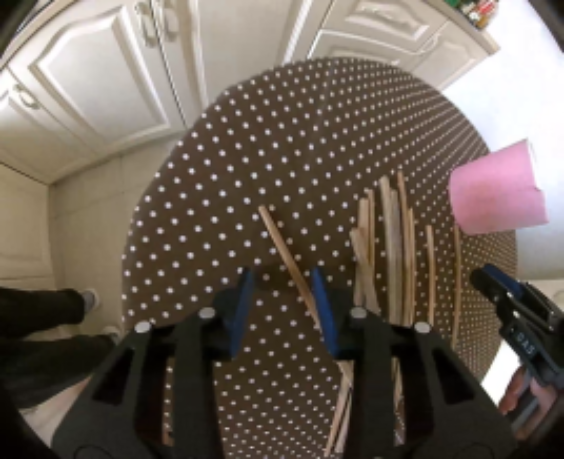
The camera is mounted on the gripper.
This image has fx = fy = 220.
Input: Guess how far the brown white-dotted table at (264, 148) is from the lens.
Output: about 14.3 cm
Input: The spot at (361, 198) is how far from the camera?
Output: about 15.3 cm
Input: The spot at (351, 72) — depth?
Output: about 17.4 cm
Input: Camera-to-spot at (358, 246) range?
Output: about 14.0 cm
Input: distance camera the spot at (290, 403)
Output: about 12.1 cm
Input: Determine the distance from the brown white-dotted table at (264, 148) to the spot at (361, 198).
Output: about 7.8 cm
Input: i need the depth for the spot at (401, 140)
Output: about 17.3 cm
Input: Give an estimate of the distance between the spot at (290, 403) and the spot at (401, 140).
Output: about 24.5 cm
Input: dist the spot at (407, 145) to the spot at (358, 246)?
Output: about 11.7 cm
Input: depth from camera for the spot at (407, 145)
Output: about 17.5 cm
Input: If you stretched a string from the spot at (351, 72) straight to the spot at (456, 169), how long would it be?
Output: about 15.2 cm
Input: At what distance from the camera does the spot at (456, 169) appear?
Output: about 17.6 cm
